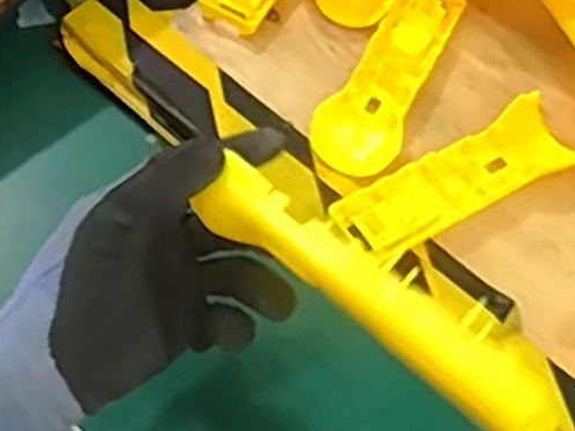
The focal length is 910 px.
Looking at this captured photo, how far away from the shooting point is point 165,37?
0.57 m

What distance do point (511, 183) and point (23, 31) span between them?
12.53 inches

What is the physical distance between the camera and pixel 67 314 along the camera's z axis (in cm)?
35.7

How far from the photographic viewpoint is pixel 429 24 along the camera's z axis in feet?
1.97

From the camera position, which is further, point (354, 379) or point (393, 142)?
point (393, 142)

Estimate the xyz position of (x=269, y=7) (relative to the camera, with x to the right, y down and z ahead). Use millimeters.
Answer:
(-12, -136, 591)

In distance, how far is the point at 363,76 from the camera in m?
0.57

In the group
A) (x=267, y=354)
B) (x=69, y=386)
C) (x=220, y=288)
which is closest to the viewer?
(x=69, y=386)

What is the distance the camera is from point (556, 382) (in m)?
0.49

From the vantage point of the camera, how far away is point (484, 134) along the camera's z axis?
557 millimetres

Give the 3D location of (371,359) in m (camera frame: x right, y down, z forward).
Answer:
(0.044, 0.077, 0.498)

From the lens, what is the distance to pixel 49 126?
545 mm

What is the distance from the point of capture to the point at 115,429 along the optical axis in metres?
0.47

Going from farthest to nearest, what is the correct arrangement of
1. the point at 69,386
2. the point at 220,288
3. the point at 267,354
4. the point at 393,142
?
the point at 393,142 > the point at 267,354 > the point at 220,288 > the point at 69,386

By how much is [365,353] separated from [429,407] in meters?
0.04

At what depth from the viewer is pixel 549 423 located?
31.8 centimetres

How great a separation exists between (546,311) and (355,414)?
12.2 cm

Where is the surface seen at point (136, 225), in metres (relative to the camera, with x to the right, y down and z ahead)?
(-0.060, 0.004, 0.360)

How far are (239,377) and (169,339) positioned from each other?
9.0cm

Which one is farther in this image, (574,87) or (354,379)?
(574,87)

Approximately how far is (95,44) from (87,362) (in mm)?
259

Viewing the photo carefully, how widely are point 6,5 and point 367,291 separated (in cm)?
32.7

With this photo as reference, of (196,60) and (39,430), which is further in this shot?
(196,60)
